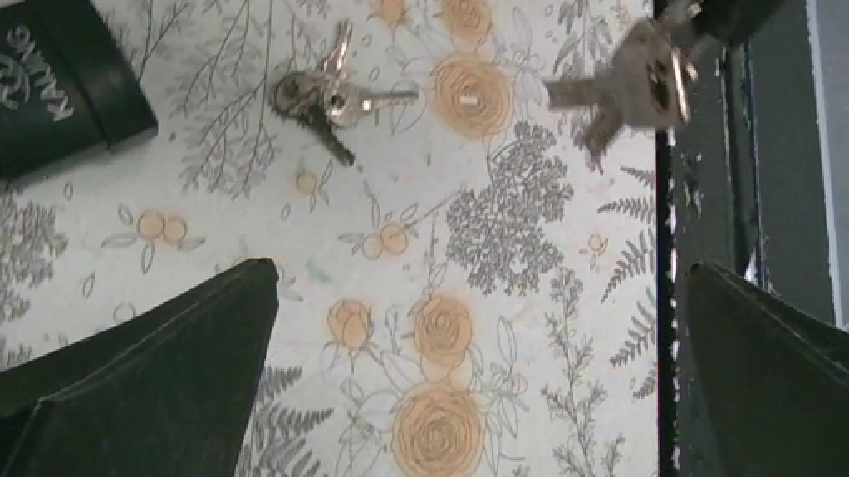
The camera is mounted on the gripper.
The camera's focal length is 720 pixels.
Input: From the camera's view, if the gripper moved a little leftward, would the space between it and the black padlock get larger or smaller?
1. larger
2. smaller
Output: 2
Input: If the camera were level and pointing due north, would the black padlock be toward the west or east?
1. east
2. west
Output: 2
